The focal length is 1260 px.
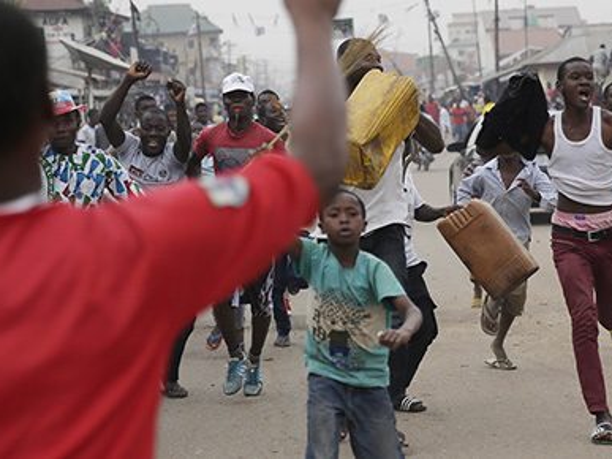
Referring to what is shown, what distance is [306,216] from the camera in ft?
5.69

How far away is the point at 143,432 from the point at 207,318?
9716 mm

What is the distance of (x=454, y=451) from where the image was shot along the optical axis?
643 cm

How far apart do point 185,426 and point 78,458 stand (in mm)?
5682

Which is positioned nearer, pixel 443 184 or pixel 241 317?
pixel 241 317

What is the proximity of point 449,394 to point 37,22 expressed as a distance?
6294mm

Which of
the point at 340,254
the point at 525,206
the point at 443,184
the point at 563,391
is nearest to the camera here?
the point at 340,254

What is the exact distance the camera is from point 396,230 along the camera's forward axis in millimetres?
6297

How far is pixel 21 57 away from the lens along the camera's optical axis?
162 centimetres

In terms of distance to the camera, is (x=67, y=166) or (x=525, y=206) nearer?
(x=67, y=166)

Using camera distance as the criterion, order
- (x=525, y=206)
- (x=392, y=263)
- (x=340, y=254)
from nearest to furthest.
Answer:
(x=340, y=254) < (x=392, y=263) < (x=525, y=206)

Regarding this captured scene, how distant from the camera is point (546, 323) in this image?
10355 millimetres

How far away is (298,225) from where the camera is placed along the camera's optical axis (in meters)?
1.74

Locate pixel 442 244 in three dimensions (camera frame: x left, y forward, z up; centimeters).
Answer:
(-184, 1711, -20)

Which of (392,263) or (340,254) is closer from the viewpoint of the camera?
(340,254)

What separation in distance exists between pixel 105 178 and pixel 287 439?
1696 millimetres

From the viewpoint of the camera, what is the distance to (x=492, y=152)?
6.81 metres

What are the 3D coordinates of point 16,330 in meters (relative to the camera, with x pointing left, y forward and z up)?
(0.35, 1.55, -0.12)

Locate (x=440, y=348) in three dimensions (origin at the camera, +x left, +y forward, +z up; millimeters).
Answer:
(-1005, 9455, -893)

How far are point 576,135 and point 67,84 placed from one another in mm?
25148

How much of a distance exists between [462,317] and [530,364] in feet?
7.45

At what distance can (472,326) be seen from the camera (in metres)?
10.4

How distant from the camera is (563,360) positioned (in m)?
8.81
